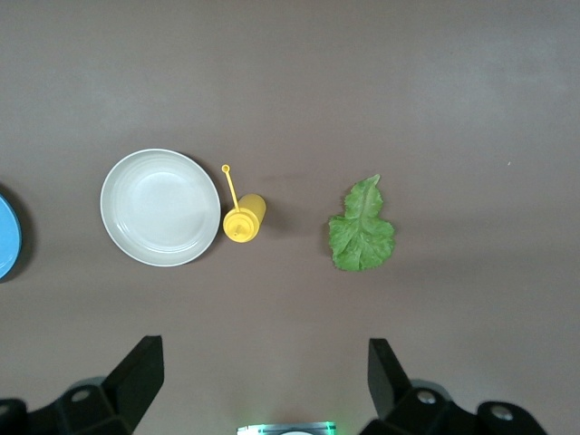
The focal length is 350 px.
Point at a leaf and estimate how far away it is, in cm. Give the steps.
Pixel: (361, 237)
Edge pixels: (349, 193), (369, 268)
Size in the image = sqrt((369 - 349)**2 + (268 - 193)**2) = 78 px
Real size ~ 13.7 cm
Distance = focal length * real size / size in the image = 350 * 13.7 / 78 = 61.5 cm
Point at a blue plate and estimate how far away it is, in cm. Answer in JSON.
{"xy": [11, 237], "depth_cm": 59.4}
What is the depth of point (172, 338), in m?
0.66
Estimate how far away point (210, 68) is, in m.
0.56
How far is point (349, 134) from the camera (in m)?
0.58
